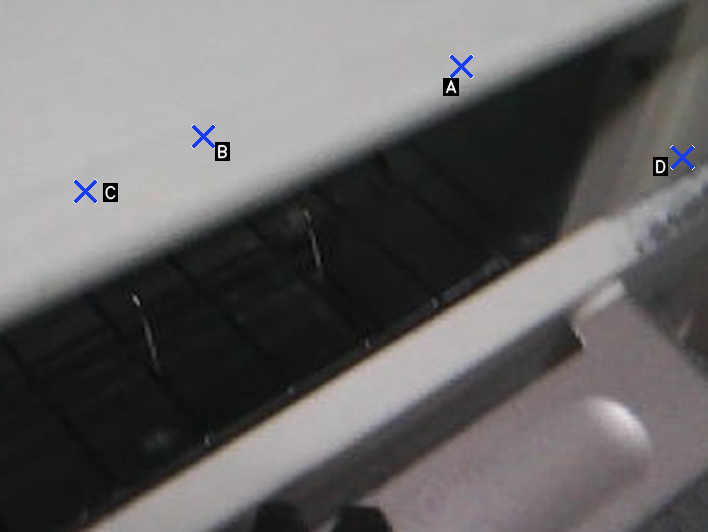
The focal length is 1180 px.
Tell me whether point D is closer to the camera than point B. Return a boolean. False
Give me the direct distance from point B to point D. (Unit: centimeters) 13.7 centimetres
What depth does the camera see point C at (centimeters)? 13.9 centimetres
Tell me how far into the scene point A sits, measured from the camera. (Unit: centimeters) 16.3 centimetres
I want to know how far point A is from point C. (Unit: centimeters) 5.5 centimetres
